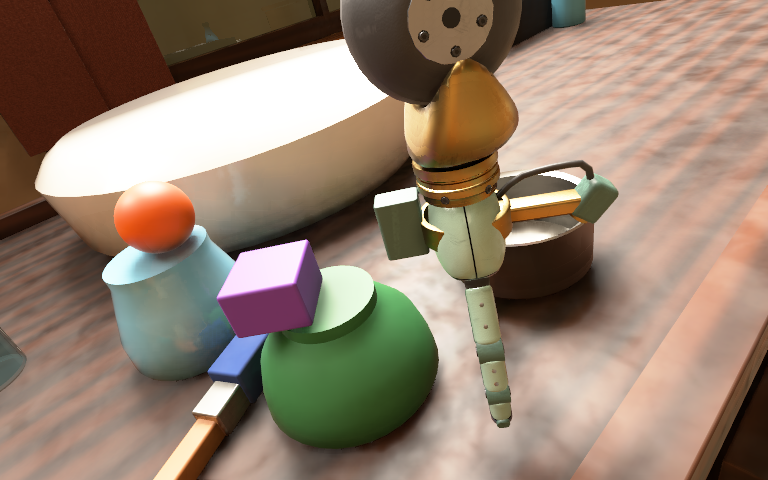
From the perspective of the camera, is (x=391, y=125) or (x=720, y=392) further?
(x=391, y=125)

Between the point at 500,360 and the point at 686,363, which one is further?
the point at 686,363

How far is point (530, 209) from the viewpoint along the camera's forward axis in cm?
20.6

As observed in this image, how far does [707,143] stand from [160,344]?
20.05 inches

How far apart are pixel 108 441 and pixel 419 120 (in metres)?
0.289

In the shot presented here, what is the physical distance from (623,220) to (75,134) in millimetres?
625

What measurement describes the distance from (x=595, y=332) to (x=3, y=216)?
84.2 centimetres

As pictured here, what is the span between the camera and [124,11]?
1.208 meters

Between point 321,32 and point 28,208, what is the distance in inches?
49.05

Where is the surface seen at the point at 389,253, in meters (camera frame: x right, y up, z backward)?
(0.003, -0.007, -0.222)

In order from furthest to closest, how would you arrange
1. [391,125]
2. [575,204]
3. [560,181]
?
1. [391,125]
2. [560,181]
3. [575,204]

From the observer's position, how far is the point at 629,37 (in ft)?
2.694

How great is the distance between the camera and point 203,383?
1.052ft

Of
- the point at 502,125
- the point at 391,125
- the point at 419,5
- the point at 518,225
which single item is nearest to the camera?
the point at 419,5

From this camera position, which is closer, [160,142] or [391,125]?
[160,142]

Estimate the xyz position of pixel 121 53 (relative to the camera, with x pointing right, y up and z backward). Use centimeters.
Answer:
(-71.3, 50.6, -122.7)

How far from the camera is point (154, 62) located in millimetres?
1284

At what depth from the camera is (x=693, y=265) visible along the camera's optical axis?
303mm

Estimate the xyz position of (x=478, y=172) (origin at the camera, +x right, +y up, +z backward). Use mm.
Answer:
(39, 28, -187)

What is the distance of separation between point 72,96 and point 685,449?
56.27 inches

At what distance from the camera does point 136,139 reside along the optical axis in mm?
447

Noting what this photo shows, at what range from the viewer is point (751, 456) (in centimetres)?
26.5

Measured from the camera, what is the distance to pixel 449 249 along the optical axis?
20.0 cm
